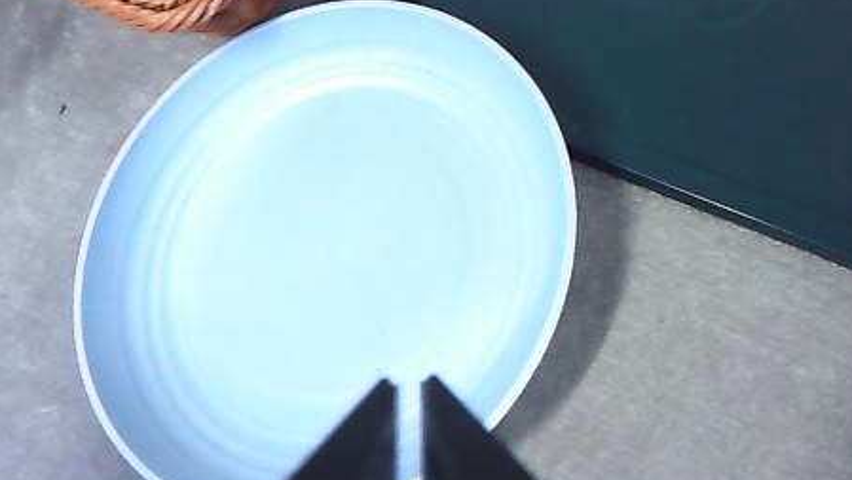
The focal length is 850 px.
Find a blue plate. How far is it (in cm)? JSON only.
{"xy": [338, 209], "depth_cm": 33.8}
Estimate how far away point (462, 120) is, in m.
0.331
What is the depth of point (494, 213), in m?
0.314
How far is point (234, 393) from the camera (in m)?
0.319
